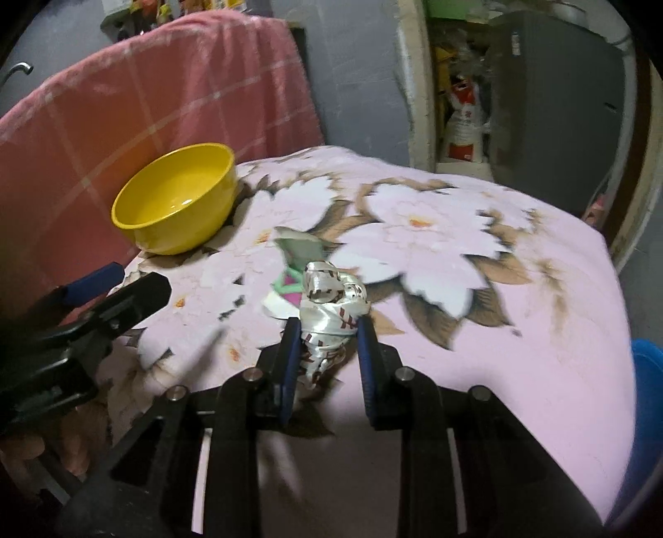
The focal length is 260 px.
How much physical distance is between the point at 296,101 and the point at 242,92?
142 mm

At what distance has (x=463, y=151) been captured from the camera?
1.194 metres

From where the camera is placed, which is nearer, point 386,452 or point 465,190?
point 386,452

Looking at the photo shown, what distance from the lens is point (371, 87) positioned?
1.503 ft

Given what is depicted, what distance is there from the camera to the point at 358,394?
115mm

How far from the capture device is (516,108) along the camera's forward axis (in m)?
0.617

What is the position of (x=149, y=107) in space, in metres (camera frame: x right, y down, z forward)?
(-0.203, -0.178, 0.198)

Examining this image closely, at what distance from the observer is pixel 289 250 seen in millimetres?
150

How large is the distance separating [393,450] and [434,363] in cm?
4.8

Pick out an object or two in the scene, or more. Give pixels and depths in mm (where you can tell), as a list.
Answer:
- pale green wrapper (298,257)
- floral cloth (497,331): 107 mm
- yellow bowl (178,199): 267 mm
- crumpled silver wrapper (332,306): 115 mm

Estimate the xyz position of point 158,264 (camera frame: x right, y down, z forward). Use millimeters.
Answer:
(-169, 1, 215)

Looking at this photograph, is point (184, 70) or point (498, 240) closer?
point (498, 240)

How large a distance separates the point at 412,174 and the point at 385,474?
22.4cm

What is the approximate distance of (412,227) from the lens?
0.158 metres

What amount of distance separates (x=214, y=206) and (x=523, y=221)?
24.7cm

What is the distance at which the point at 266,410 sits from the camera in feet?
0.216

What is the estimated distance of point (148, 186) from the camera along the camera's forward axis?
9.37 inches
